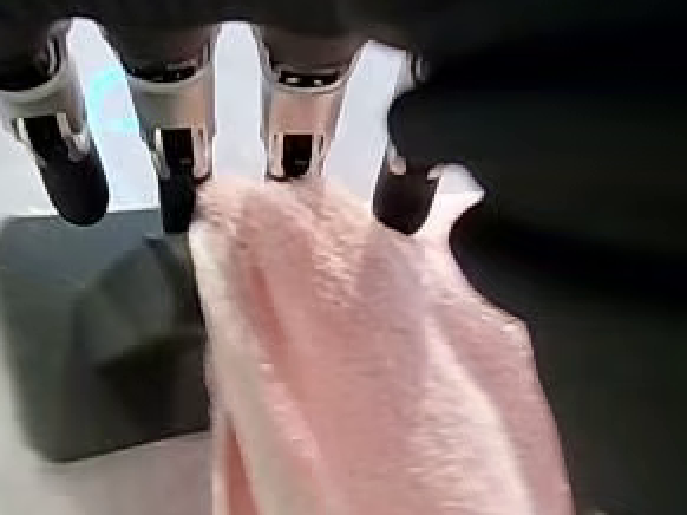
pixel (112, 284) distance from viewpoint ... 8.5 inches.
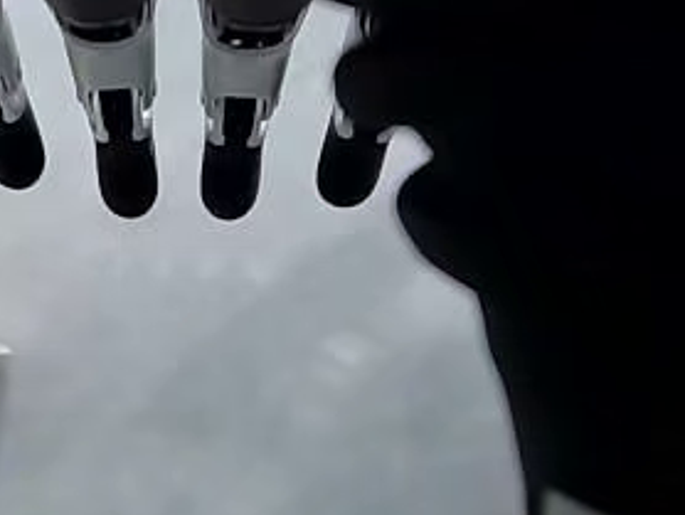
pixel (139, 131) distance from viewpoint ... 6.3 inches.
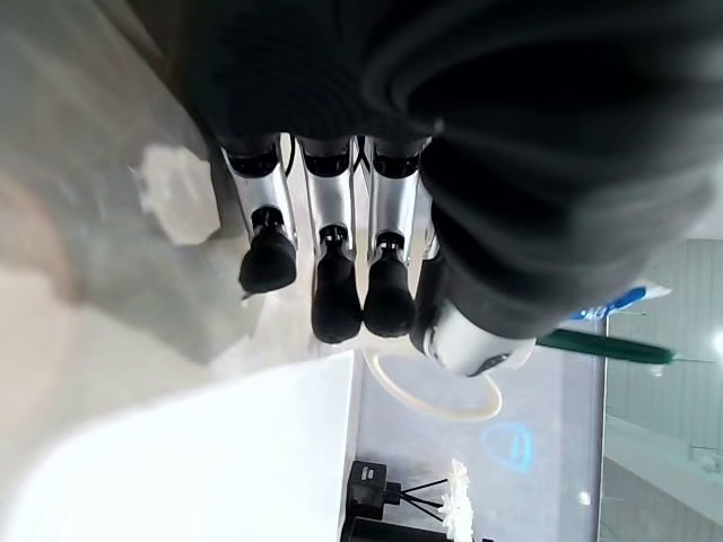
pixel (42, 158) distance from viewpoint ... 1.7 inches.
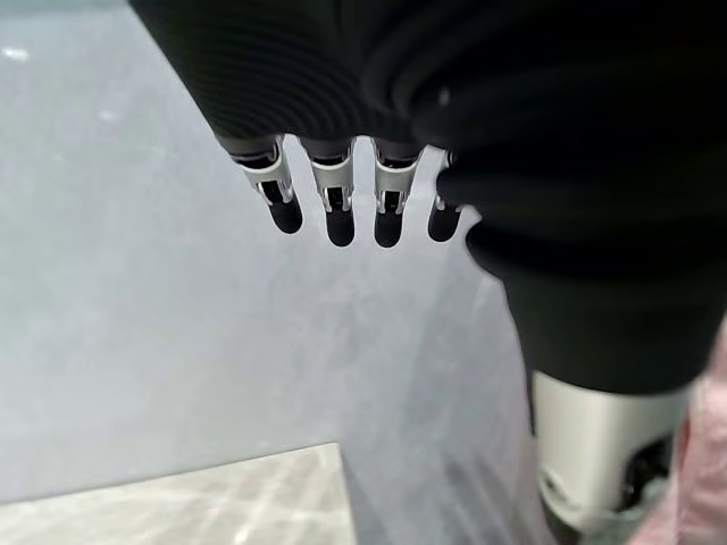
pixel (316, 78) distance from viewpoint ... 2.6 inches.
